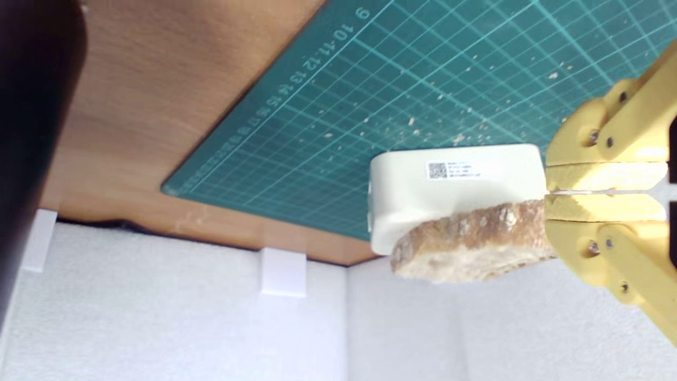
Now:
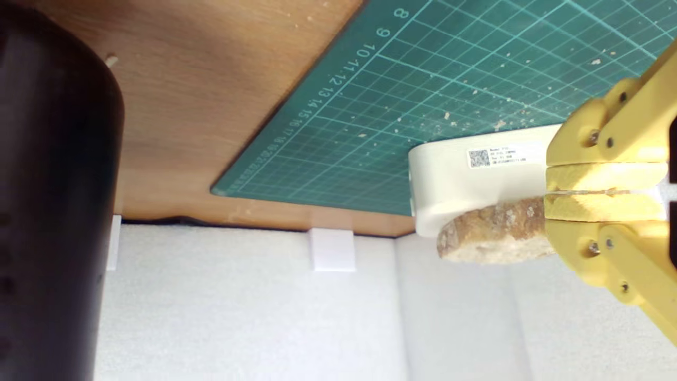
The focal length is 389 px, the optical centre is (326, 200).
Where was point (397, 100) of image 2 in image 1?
[366, 96]
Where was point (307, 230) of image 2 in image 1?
[258, 250]
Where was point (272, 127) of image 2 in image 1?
[238, 113]
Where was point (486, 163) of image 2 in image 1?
[444, 175]
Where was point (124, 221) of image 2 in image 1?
[58, 219]
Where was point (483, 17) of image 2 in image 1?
[457, 9]
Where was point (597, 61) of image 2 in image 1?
[555, 75]
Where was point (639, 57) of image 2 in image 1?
[593, 75]
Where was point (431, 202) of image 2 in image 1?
[389, 210]
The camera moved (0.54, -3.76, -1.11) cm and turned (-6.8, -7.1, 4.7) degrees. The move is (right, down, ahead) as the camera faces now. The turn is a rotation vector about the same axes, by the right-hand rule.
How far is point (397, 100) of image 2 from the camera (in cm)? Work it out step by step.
Match in image 1: (366, 96)
Lens distortion: small
Without the rotation = (366, 96) rotated by (6.8, 7.1, -4.7) degrees = (407, 37)
Disparity in y = 37 - 100 = -63 px
Pixels from centre = 37 - 200 = -163 px
Depth = (focal length * move down - pixels from centre * move ahead) / disparity = (389 * (-3.76) - (-163) * (-1.11)) / (-63) = (-1462.64 - 180.93) / (-63) = -1643.57 / (-63) = 26.1 cm
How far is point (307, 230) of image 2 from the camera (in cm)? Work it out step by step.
Match in image 1: (258, 250)
Lens distortion: small
Without the rotation = (258, 250) rotated by (6.8, 7.1, -4.7) degrees = (310, 207)
Disparity in y = 207 - 230 = -23 px
Pixels from centre = 207 - 200 = 7 px
Depth = (focal length * move down - pixels from centre * move ahead) / disparity = (389 * (-3.76) - 7 * (-1.11)) / (-23) = (-1462.64 - (-7.77)) / (-23) = -1454.87 / (-23) = 63.3 cm
